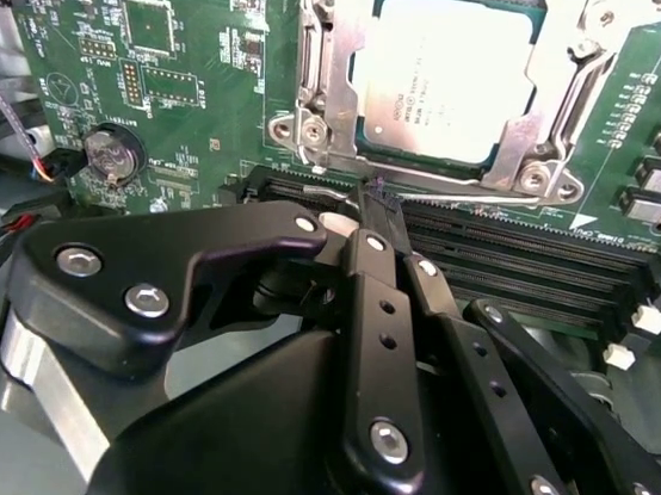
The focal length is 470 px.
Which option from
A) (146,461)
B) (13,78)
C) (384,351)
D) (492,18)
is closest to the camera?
(146,461)

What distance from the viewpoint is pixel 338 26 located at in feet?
0.416

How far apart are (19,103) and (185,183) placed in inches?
3.27

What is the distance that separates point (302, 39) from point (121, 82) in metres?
0.072

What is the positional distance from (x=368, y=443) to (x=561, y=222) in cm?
12.2

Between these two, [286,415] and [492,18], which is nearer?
[286,415]

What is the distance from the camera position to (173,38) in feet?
0.485

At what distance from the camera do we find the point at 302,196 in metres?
0.169

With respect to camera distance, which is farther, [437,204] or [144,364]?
[437,204]

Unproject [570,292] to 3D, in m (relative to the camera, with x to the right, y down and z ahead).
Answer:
(0.086, 0.016, 0.167)

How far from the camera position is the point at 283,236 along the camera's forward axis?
0.105 metres

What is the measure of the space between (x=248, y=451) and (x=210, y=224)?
0.049m

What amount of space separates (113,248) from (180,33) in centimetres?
9.6

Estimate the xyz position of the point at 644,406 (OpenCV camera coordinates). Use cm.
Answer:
(11.3, 5.7, 16.7)

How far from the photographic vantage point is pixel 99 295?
7.0cm

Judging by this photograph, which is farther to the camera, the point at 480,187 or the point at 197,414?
the point at 480,187

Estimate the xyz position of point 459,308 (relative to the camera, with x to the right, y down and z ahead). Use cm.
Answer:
(5.0, 2.3, 18.1)

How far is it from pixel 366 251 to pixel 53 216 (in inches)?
6.04

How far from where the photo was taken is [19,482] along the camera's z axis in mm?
133

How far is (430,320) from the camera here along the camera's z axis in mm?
107

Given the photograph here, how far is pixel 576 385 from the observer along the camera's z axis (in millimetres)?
103

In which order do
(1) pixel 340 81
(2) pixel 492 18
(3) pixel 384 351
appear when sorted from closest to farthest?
(3) pixel 384 351, (2) pixel 492 18, (1) pixel 340 81

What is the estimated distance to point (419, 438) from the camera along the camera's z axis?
67 millimetres
